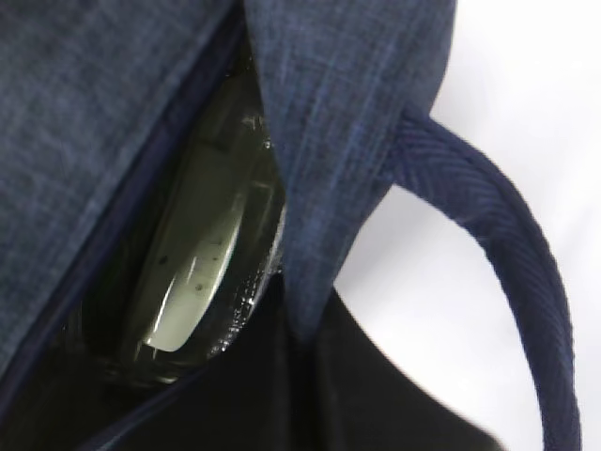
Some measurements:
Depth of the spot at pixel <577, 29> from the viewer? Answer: The camera is 0.287 metres from the spot at pixel <577, 29>.
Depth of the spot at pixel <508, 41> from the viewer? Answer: The camera is 0.293 metres from the spot at pixel <508, 41>.
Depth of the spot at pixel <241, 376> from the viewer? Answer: The camera is 0.075 metres from the spot at pixel <241, 376>.
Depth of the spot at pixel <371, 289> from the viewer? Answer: The camera is 0.309 metres from the spot at pixel <371, 289>.
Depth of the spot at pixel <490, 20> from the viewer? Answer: The camera is 0.294 metres from the spot at pixel <490, 20>.
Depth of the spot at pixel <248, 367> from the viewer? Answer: The camera is 0.077 metres from the spot at pixel <248, 367>.
